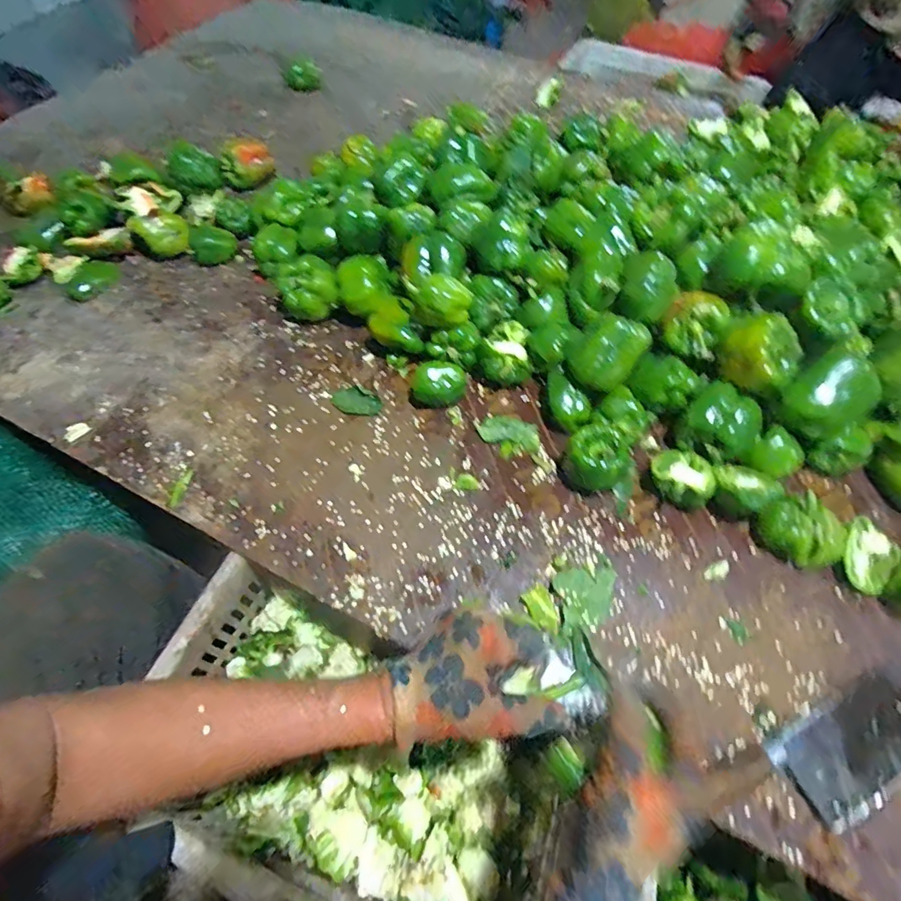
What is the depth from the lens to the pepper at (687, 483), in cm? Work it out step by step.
Edges: (651, 478), (716, 478)
Actual size across the view ≈ 7.2 cm
Apparent size = 716 - 651 = 65 px
Focal length ≈ 490 px
Distance from the camera = focal length × actual size / apparent size = 490 × 7.2 / 65 = 54.3 cm
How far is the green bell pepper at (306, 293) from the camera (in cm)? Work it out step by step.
Edges: (306, 254), (306, 322)
Actual size across the view ≈ 8.9 cm
Apparent size = 322 - 254 = 68 px
Distance from the camera = focal length × actual size / apparent size = 490 × 8.9 / 68 = 64.1 cm
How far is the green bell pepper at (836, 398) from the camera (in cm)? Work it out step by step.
Edges: (788, 427), (871, 362)
Actual size across the view ≈ 10.8 cm
Apparent size = √((871 - 788)² + (427 - 362)²) = 105 px
Distance from the camera = focal length × actual size / apparent size = 490 × 10.8 / 105 = 50.4 cm
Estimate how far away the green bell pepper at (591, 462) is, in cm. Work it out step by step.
Edges: (558, 462), (633, 462)
Actual size across the view ≈ 8.2 cm
Apparent size = 633 - 558 = 75 px
Distance from the camera = focal length × actual size / apparent size = 490 × 8.2 / 75 = 53.6 cm
